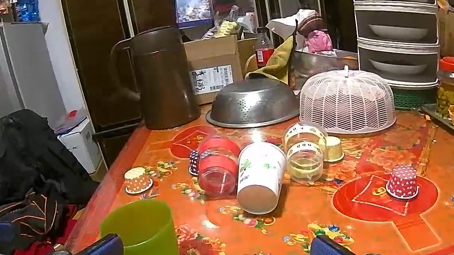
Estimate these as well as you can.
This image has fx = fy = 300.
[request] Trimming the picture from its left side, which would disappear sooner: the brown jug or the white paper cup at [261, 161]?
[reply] The brown jug.
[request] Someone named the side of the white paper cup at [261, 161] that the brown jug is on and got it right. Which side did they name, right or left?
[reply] Left.
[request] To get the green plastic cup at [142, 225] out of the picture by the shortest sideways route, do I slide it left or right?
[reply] Left.
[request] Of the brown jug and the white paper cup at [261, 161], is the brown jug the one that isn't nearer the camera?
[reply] Yes.
